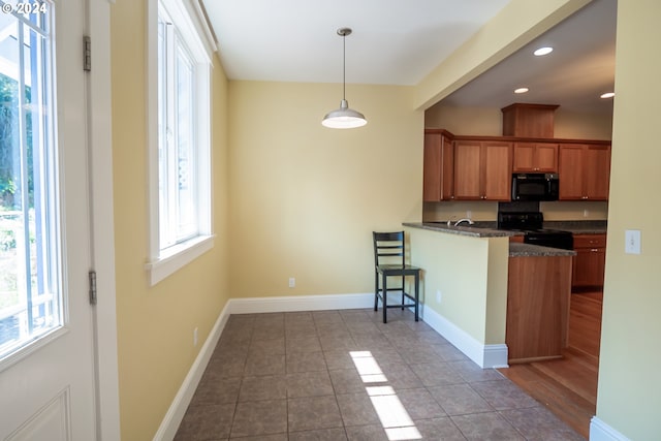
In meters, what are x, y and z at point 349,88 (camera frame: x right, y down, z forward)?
(0.23, -1.62, 3.78)

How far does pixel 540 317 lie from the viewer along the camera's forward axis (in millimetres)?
2586

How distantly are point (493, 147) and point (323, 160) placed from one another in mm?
2509

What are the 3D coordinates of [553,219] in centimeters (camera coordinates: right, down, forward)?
(364, -2, 504)

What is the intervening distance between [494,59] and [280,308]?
3323 millimetres

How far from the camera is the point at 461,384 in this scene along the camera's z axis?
7.41ft

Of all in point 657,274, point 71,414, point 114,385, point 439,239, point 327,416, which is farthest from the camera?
point 439,239

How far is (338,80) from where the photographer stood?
3.66 meters

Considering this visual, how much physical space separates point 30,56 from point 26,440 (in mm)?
966

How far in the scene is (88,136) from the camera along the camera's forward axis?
38.6 inches

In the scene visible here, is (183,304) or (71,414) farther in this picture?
(183,304)

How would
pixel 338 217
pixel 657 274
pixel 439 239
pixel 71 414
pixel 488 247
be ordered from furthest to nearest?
pixel 338 217 → pixel 439 239 → pixel 488 247 → pixel 657 274 → pixel 71 414

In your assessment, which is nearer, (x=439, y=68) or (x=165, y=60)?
(x=165, y=60)

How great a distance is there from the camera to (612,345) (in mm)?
1585

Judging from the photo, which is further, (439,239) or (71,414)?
(439,239)

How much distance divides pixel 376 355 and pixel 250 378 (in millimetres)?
1060

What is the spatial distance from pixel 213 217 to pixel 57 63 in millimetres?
2057

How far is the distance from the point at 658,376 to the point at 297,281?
3066 mm

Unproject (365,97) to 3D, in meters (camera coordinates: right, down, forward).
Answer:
(0.43, -1.52, 3.81)

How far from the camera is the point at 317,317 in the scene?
3574 mm

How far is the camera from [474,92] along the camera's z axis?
158 inches

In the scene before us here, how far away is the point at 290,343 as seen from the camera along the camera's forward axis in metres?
2.91

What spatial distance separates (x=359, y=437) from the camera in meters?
1.74
